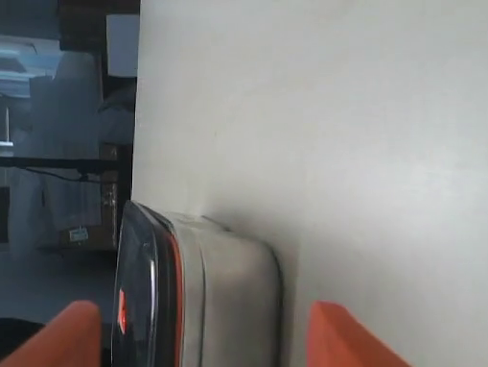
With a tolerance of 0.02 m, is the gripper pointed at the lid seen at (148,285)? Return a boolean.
false
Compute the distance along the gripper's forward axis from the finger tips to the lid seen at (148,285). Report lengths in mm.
around 110 mm
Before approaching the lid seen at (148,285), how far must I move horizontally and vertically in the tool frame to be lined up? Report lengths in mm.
29 mm left, 47 mm down
